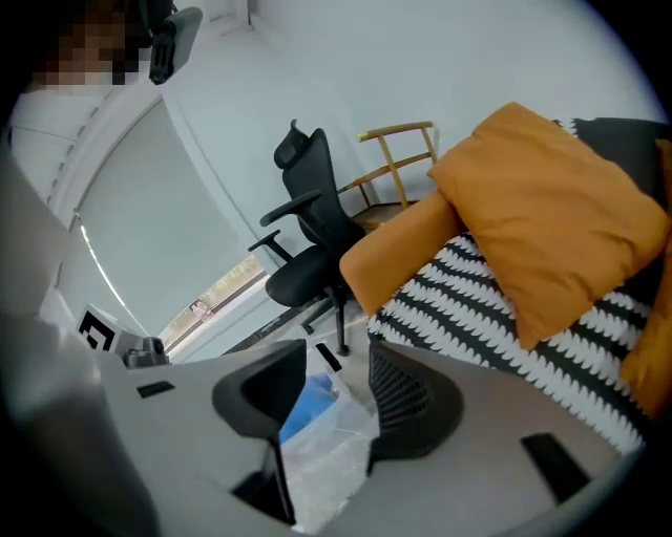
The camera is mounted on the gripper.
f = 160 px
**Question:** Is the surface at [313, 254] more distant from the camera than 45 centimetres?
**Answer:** yes

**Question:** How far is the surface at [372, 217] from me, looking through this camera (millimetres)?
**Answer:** ~890 millimetres

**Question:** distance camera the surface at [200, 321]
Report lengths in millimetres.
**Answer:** ~1280 millimetres

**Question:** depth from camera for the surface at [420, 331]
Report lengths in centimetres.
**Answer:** ~28.8 centimetres

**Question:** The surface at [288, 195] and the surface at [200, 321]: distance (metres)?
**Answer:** ~1.500 metres

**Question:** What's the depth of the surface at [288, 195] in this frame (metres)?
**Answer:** ~1.043 metres

